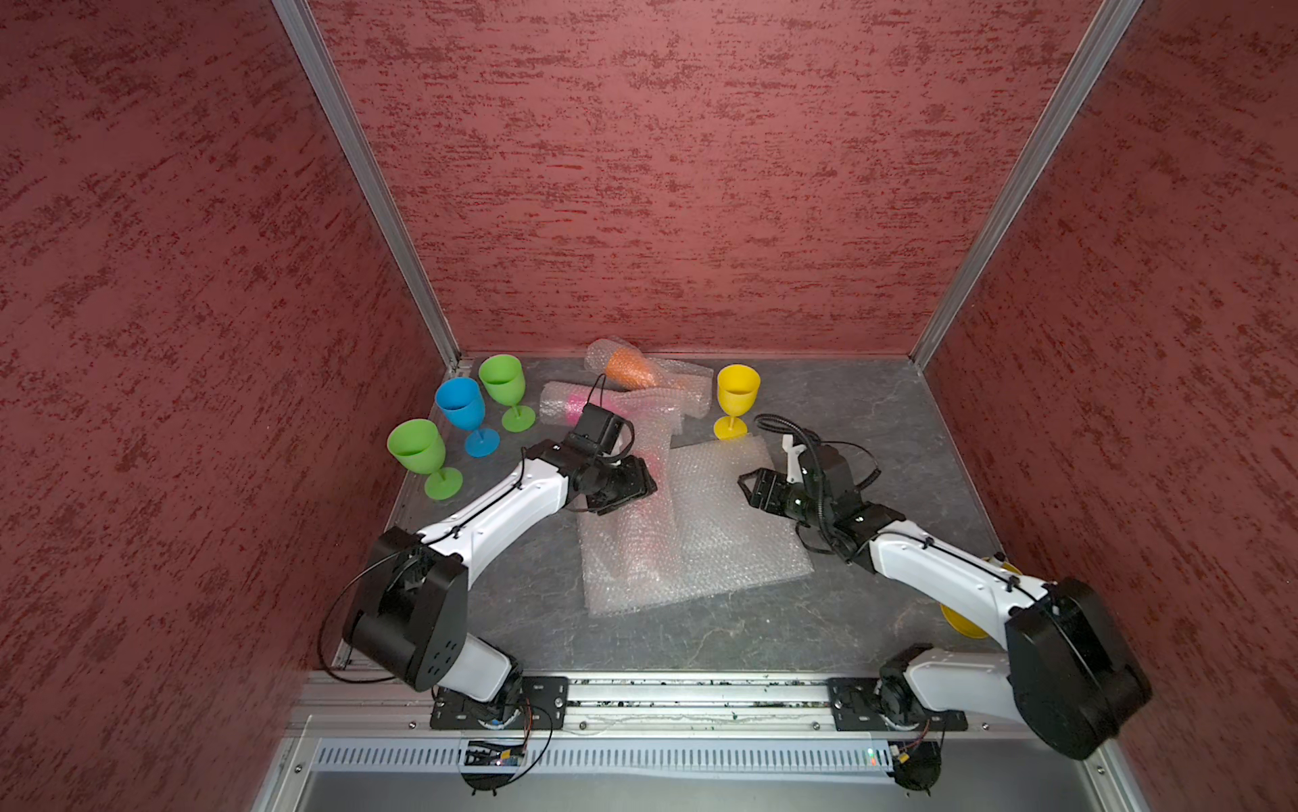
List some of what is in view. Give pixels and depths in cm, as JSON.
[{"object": "dark green glass in wrap", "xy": [503, 376], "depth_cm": 102.8}, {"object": "blue glass in bubble wrap", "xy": [462, 399], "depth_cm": 97.4}, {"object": "white slotted cable duct", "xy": [556, 756], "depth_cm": 71.9}, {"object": "aluminium front rail", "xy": [641, 703], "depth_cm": 76.8}, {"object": "right base wiring plug", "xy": [912, 760], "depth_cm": 72.2}, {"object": "orange glass in bubble wrap", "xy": [618, 361], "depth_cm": 111.0}]
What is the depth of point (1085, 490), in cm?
78.6
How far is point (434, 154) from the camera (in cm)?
88.2
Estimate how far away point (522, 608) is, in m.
0.849
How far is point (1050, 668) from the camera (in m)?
0.417
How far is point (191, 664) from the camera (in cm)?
58.4
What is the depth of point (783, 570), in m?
0.874
